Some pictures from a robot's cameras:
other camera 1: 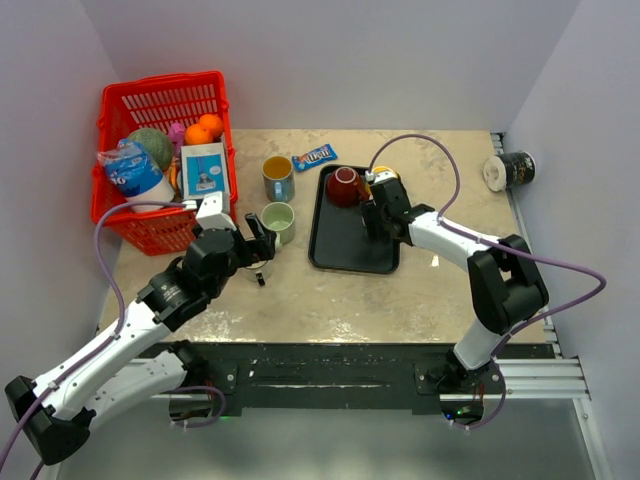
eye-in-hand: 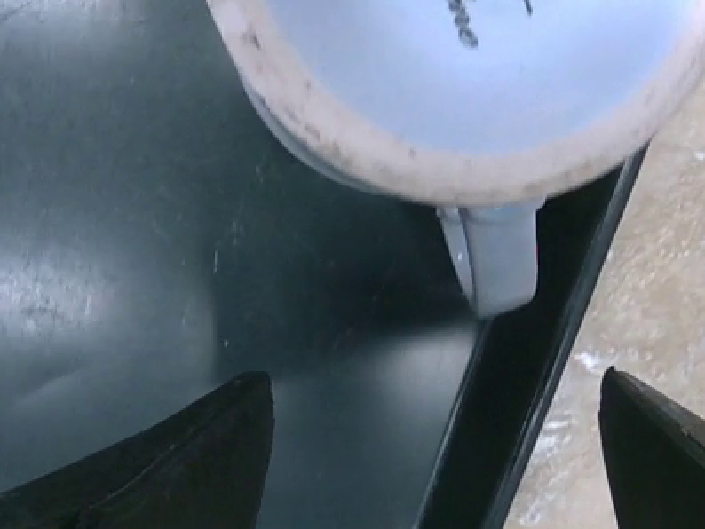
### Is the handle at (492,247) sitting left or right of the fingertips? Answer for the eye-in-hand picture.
Right.

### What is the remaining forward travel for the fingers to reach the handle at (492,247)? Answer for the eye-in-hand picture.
0.9 centimetres.

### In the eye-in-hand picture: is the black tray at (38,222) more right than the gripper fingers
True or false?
False.

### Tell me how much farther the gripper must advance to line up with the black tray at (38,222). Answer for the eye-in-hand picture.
4.3 centimetres.

